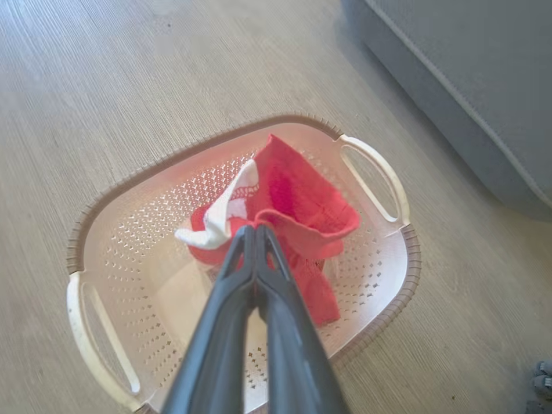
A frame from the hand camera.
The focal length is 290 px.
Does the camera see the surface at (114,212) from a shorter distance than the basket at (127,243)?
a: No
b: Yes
b
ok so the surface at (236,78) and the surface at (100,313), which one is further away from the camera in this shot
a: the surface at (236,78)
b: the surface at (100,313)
a
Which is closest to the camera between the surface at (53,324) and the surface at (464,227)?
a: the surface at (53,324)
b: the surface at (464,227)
a
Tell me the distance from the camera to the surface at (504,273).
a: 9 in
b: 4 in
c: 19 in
c
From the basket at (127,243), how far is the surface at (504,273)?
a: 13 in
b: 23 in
b
